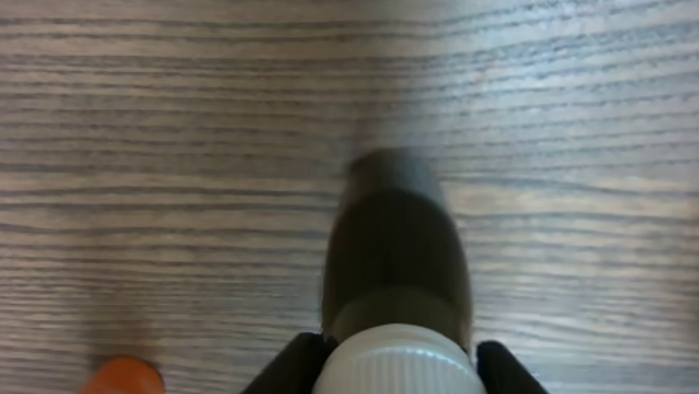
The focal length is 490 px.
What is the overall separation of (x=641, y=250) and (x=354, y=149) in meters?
0.11

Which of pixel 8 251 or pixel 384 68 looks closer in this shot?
pixel 384 68

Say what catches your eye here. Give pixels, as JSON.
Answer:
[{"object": "dark bottle", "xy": [393, 263]}]

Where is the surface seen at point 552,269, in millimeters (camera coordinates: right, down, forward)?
(72, 26, 167)

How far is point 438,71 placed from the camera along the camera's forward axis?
0.506ft

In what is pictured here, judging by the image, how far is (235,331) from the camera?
191 mm

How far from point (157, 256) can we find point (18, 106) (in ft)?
0.23

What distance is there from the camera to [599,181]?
0.16 meters

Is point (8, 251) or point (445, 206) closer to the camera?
point (445, 206)

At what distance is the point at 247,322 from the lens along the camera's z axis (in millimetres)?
190

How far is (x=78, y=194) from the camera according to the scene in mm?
184

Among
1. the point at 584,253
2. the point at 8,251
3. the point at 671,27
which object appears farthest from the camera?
the point at 8,251

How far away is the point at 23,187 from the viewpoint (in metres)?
0.19

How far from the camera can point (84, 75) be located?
0.17 meters

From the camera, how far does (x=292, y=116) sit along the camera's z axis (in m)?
0.17

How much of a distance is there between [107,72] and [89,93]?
10 mm

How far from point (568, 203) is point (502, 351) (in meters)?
0.09

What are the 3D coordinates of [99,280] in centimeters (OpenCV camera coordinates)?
(-9.3, 3.1, 19.3)
